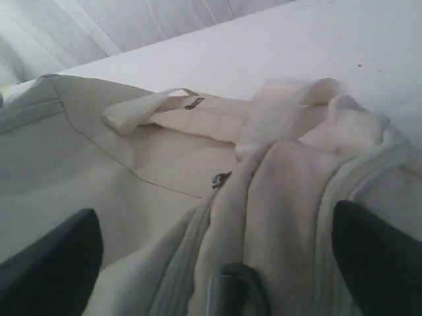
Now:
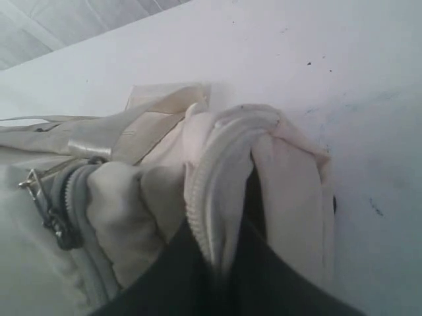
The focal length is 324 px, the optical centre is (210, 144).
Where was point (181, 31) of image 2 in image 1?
[238, 38]
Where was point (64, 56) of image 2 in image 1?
[126, 58]
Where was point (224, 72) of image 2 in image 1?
[278, 71]
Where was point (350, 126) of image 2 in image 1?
[398, 116]
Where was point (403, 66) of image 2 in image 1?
out of view
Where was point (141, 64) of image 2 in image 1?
[199, 64]
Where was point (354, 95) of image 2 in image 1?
[402, 91]
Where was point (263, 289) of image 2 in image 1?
on the gripper
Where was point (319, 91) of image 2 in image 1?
[369, 87]
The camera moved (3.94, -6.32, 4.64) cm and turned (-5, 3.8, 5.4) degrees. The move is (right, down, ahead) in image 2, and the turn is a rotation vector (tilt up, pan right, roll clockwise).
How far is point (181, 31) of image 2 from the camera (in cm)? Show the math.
Match in image 1: (238, 38)
Lens distortion: small
With the camera's turn undone = (238, 38) rotated by (5, -3.8, -5.4) degrees = (205, 5)
Disparity in y = 5 - 31 = -26 px
Pixels from centre = 5 - 144 = -139 px
Depth = (focal length · move down - pixels from centre · move ahead) / disparity = (324 · (-6.32) - (-139) · 4.64) / (-26) = (-2047.68 - (-644.96)) / (-26) = -1402.72 / (-26) = 54.0 cm
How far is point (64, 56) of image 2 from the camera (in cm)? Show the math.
Match in image 1: (126, 58)
Lens distortion: small
With the camera's turn undone = (126, 58) rotated by (5, -3.8, -5.4) degrees = (90, 35)
Disparity in x = 90 - 64 = 26 px
Pixels from centre = 90 - 210 = -120 px
Depth = (focal length · move right - pixels from centre · move ahead) / disparity = (324 · 3.94 - (-120) · 4.64) / 26 = (1276.56 - (-556.8)) / 26 = 1833.36 / 26 = 70.5 cm
